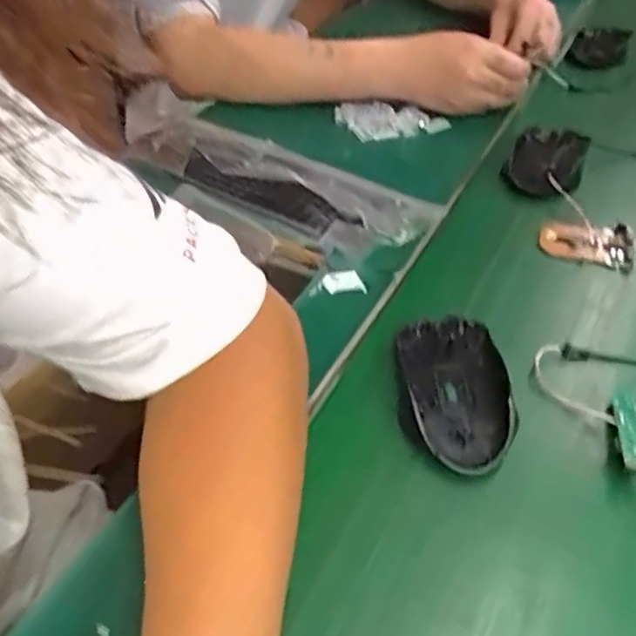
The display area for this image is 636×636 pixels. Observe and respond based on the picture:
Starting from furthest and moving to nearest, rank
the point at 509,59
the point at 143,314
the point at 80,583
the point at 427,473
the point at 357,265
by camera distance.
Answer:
the point at 509,59 → the point at 80,583 → the point at 357,265 → the point at 427,473 → the point at 143,314

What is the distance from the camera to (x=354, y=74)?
2.078 ft

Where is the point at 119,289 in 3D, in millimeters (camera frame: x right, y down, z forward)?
(-92, -13, 291)

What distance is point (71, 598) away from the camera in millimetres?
517

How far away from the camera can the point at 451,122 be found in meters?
0.615

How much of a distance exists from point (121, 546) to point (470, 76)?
54.0cm

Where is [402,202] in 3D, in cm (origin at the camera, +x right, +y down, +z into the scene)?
(6.8, -9.3, 50.6)

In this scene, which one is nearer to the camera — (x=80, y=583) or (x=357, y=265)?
(x=357, y=265)

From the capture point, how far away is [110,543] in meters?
0.537

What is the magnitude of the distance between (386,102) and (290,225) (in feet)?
0.681

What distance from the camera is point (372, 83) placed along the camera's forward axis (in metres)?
0.629

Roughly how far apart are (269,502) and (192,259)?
121 millimetres

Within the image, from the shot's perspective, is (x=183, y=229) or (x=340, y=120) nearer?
(x=183, y=229)

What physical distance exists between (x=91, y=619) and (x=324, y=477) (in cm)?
27.2

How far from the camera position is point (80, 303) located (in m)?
0.292

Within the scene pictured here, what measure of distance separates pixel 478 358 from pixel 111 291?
22.4cm

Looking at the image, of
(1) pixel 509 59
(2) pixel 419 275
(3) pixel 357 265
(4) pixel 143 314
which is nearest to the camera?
(4) pixel 143 314

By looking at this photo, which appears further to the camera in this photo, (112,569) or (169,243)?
(112,569)

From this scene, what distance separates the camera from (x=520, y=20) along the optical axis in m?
0.741

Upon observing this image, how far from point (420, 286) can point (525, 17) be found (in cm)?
33.6

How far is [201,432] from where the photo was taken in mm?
305

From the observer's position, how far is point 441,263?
751 mm

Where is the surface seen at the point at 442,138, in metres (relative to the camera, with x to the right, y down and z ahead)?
(0.123, -0.177, 0.618)
